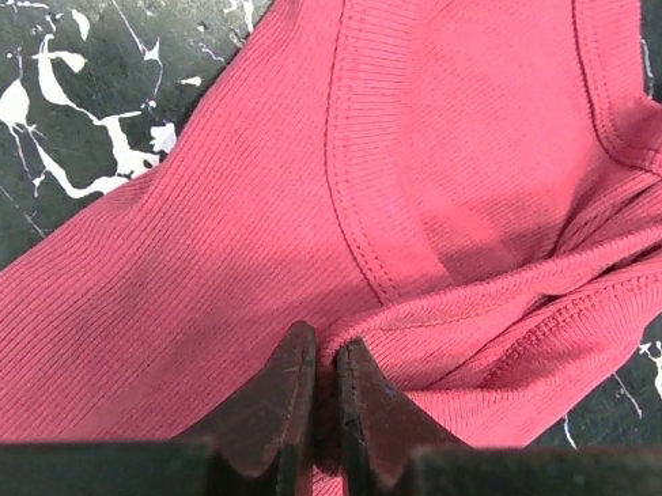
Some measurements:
foreground pick, the point at x=235, y=477 vs the point at x=290, y=76: the point at x=235, y=477
foreground pick, the point at x=211, y=366 vs the point at x=37, y=53: the point at x=37, y=53
foreground pick, the point at x=298, y=421 vs the point at x=428, y=256: the point at x=298, y=421
viewer distance to the point at x=396, y=42: 14 cm
direct distance the point at x=428, y=256–the point at x=290, y=76: 6 cm
spatial distance the point at x=298, y=421 to the point at x=396, y=42: 10 cm
